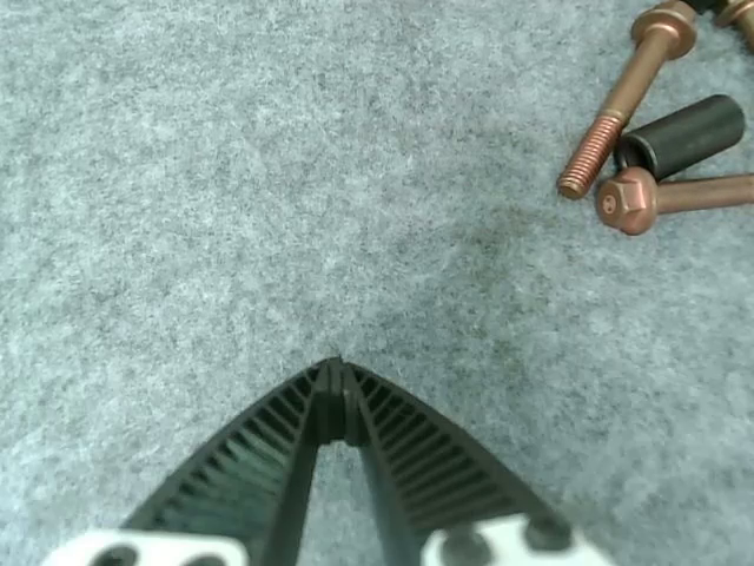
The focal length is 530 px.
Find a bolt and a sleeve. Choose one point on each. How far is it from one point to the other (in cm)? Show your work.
Bolt: at (624, 99), depth ≈ 17.4 cm
Sleeve: at (683, 132), depth ≈ 16.2 cm
Difference in the image plane ≈ 1.9 cm
Depth difference = 17.4 − 16.2 = 1.2 cm
Straight-line distance = √(difference in the image plane² + depth difference²) = √(1.9² + 1.2²) = 2.2 cm
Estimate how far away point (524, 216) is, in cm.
17.1
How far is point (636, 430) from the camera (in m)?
0.153
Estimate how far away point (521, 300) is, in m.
0.163
